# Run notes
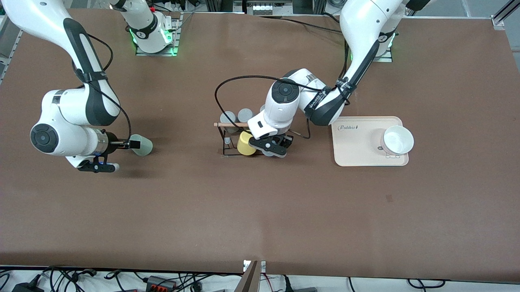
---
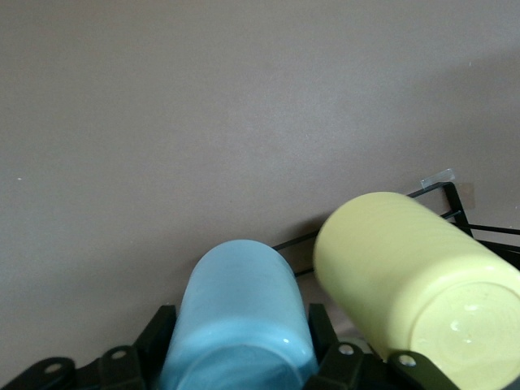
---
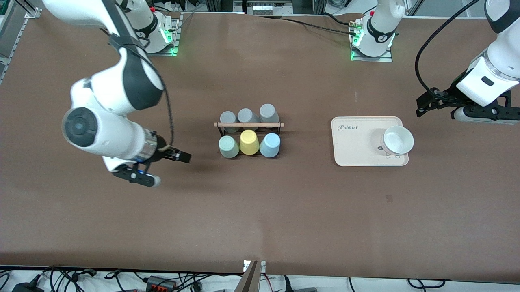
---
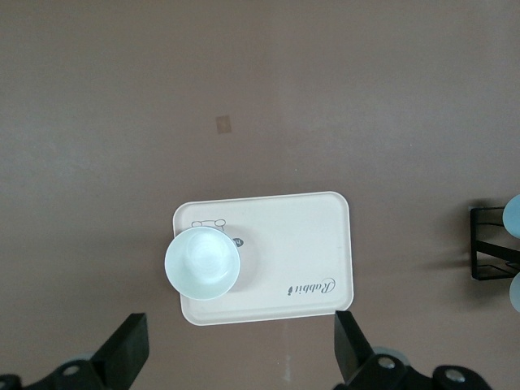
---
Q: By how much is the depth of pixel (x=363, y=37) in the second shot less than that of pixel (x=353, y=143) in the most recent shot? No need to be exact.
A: 28cm
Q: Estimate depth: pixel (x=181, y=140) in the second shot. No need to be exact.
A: roughly 26cm
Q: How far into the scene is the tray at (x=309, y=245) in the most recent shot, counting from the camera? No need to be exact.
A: roughly 56cm
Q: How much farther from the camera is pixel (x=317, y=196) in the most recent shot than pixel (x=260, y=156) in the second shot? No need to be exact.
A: 29cm
